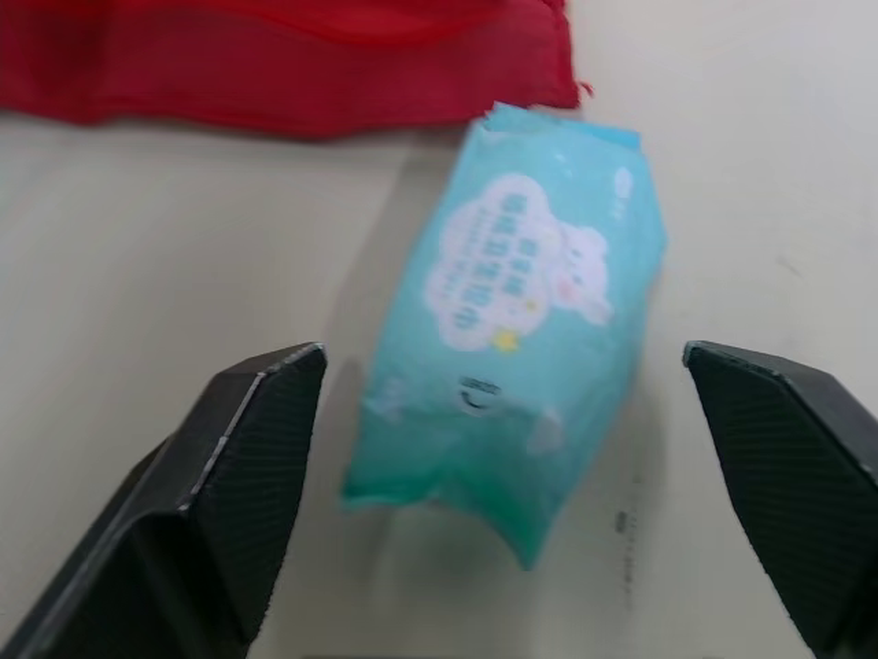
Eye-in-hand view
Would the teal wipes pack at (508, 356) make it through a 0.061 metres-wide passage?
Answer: yes
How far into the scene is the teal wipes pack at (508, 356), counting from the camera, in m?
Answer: 0.092
